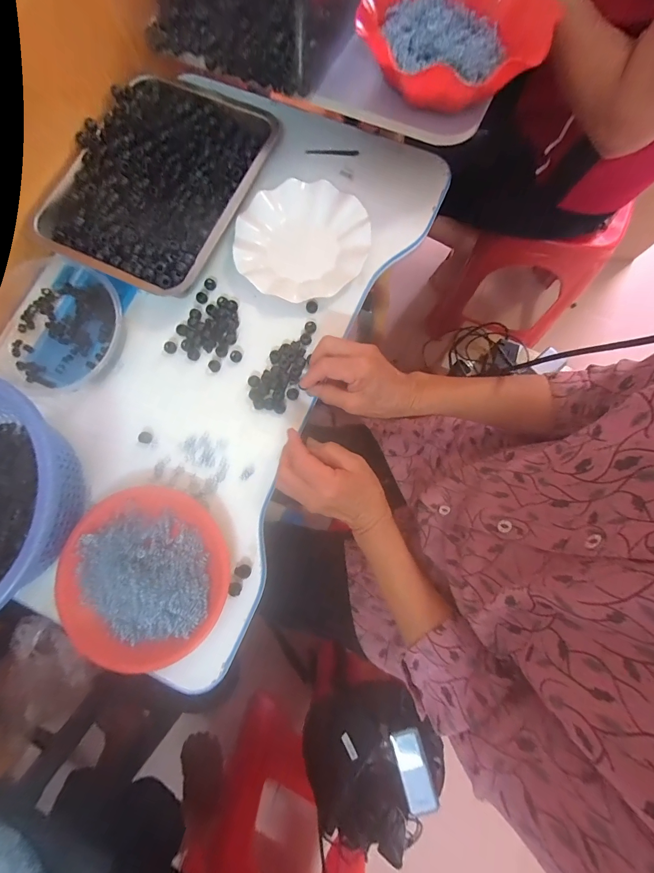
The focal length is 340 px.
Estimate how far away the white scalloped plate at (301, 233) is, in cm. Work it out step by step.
Opposite edges: (233, 238), (371, 238)
Physical size ≈ 19.3 cm
Apparent size = 371 - 233 = 138 px
Depth = focal length · physical size / apparent size = 340 · 19.3 / 138 = 47.6 cm
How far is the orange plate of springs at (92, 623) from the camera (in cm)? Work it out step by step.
Opposite edges: (146, 484), (146, 673)
Physical size ≈ 21.9 cm
Apparent size = 673 - 484 = 189 px
Depth = focal length · physical size / apparent size = 340 · 21.9 / 189 = 39.4 cm
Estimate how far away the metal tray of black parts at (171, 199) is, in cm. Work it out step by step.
Opposite edges: (204, 90), (95, 270)
Physical size ≈ 29.3 cm
Apparent size = √((204 - 95)² + (270 - 90)²) = 210 px
Depth = focal length · physical size / apparent size = 340 · 29.3 / 210 = 47.4 cm
